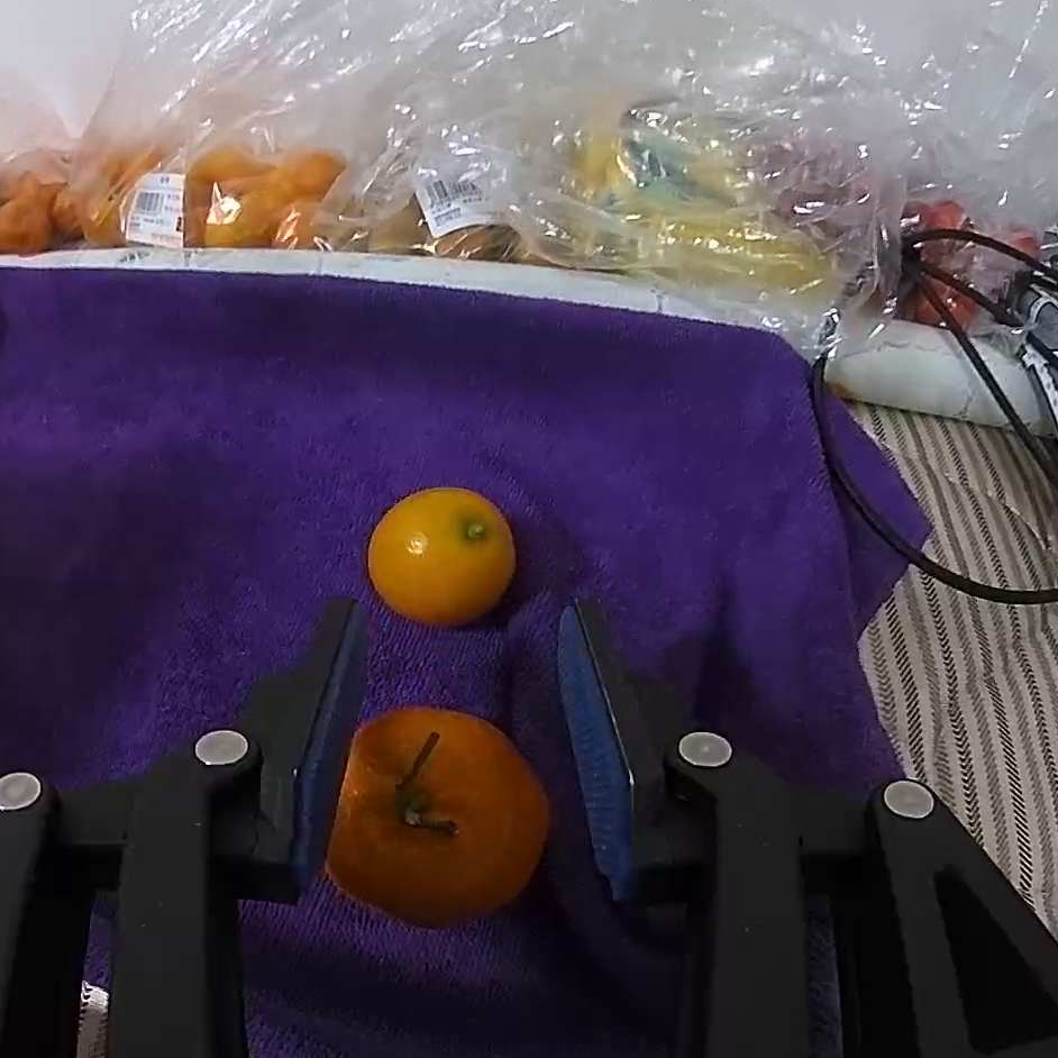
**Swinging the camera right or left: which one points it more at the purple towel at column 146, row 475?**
Left.

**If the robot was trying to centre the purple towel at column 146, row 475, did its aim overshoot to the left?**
No.

